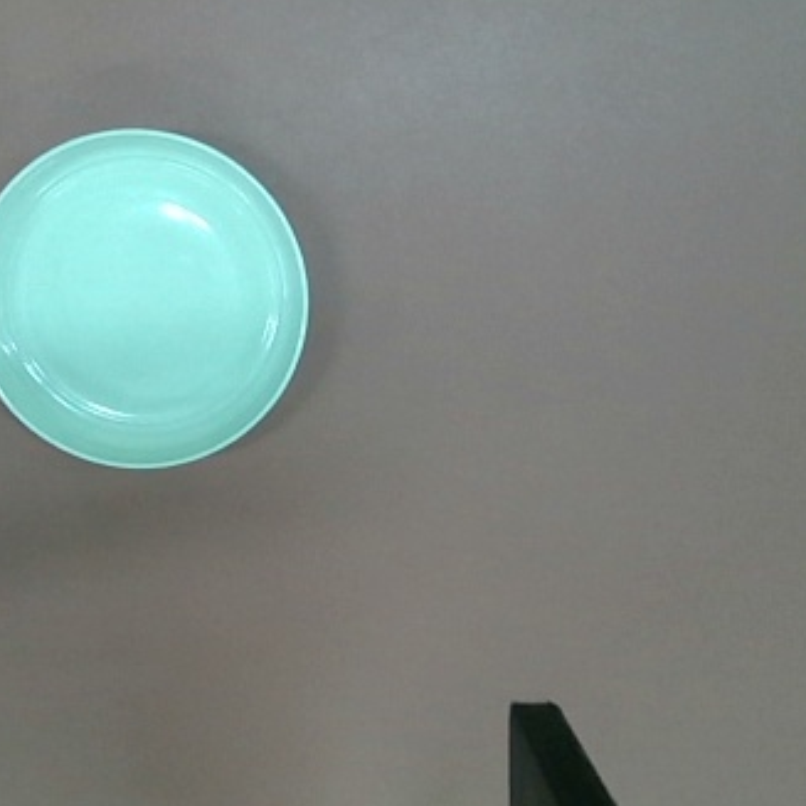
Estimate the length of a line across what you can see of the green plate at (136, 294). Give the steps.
Real span ≈ 19.9 cm
Edge pixels: (138, 129), (138, 469)
Span in pixels = 469 - 129 = 340 px
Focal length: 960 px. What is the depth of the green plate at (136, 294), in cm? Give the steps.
Distance = focal length · real span / span in pixels = 960 · 19.9 / 340 = 56.2 cm
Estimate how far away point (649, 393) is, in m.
0.596
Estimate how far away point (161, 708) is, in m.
0.631
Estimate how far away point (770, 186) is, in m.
0.573
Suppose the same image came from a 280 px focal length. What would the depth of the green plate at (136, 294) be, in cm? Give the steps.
Distance = focal length · real span / span in pixels = 280 · 19.9 / 340 = 16.4 cm
